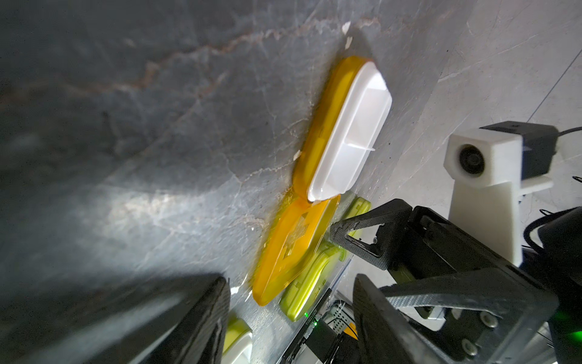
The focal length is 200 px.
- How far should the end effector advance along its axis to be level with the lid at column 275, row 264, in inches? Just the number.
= 0.8
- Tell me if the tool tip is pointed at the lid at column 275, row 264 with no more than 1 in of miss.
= Yes
